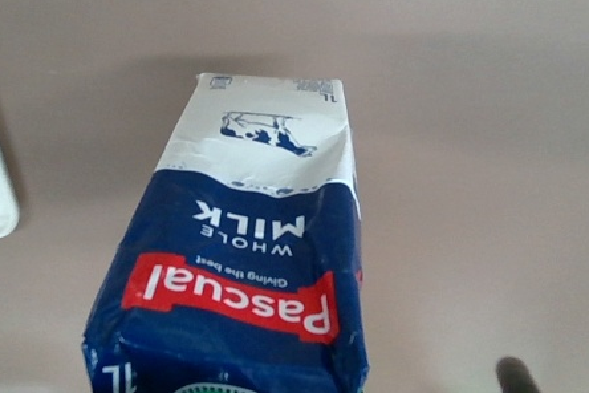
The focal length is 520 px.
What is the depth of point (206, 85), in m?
0.262
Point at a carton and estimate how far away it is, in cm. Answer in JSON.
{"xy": [251, 271], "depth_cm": 14.0}
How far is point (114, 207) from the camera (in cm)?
48.0
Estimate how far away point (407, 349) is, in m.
0.561
